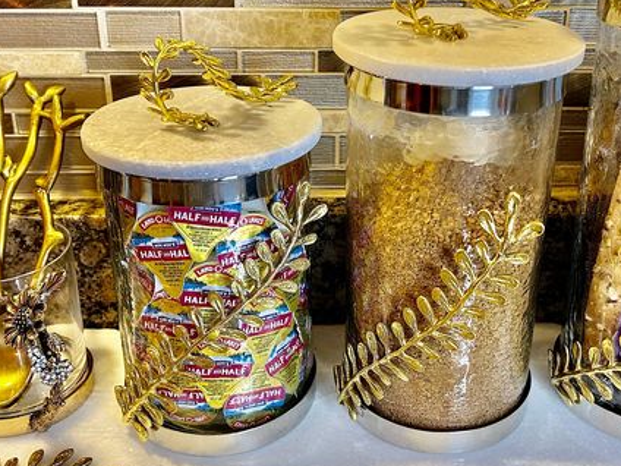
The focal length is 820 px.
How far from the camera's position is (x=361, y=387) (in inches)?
24.3

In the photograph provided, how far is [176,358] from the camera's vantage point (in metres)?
0.58

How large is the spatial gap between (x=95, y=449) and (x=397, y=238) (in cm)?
28

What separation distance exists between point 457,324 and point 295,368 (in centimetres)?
13

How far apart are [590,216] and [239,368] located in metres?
0.29

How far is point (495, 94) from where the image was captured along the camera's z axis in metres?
0.50

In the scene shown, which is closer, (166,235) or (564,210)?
(166,235)

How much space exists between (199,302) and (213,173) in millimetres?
98

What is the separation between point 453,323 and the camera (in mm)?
561

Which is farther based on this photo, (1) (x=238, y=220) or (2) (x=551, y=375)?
(2) (x=551, y=375)

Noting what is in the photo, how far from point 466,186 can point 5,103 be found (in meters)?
0.41

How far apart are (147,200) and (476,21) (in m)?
0.27

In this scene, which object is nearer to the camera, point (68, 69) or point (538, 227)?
point (538, 227)

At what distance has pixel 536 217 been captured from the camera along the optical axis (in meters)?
0.58

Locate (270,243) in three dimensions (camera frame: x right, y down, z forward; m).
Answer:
(-0.03, 0.01, 0.56)

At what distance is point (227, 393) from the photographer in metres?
0.60

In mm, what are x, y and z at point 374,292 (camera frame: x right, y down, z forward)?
(47, 43, 602)

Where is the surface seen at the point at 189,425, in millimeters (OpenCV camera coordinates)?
(-88, 140, 616)

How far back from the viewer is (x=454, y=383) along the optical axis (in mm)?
598

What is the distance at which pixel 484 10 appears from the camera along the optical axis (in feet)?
2.04

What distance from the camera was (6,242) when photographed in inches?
28.3
